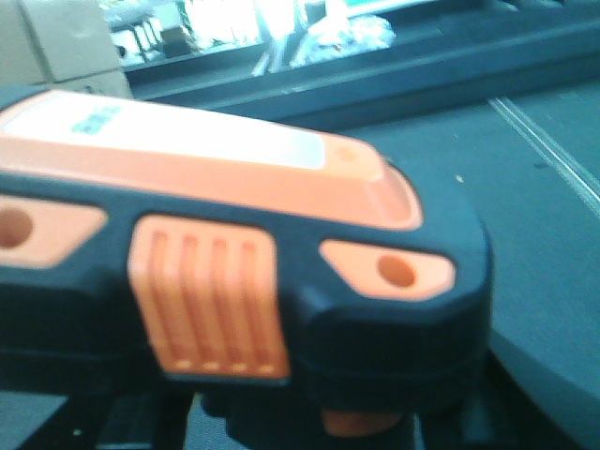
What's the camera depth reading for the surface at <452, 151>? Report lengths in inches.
23.4in
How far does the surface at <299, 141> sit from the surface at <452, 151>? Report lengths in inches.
21.6in
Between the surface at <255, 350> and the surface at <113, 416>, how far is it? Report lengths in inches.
1.4in
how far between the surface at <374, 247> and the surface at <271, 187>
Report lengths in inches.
0.7in
